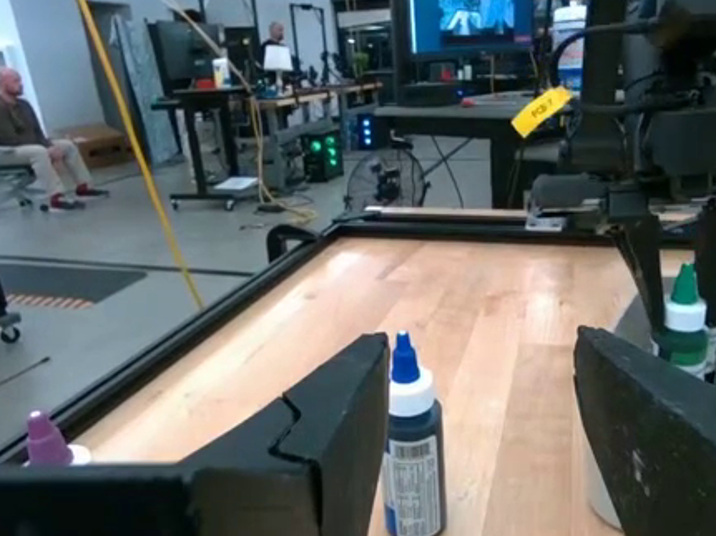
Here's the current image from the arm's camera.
- lateral correction for the blue-capped bottle near <411, 442>: left by 1.9 centimetres
- lateral correction for the purple cap near <45, 437>: left by 17.1 centimetres
- depth reading for the blue-capped bottle near <411, 442>: 27.6 centimetres
- the purple cap near <45, 437> offset from the fingertips along pointing direction: 8.5 centimetres
